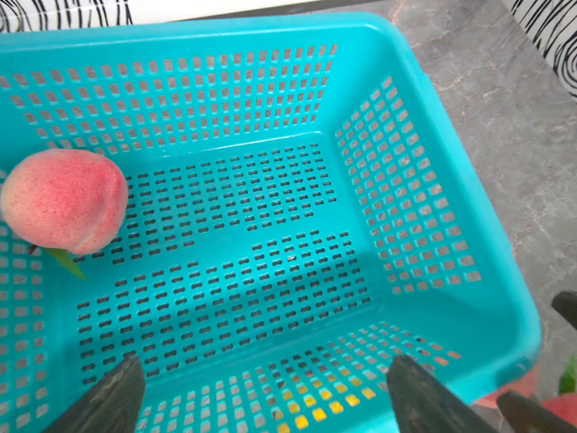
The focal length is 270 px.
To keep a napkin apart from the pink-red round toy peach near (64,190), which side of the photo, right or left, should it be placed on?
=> right
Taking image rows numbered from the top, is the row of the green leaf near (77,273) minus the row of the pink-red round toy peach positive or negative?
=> positive
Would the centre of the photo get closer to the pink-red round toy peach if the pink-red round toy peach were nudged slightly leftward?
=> no
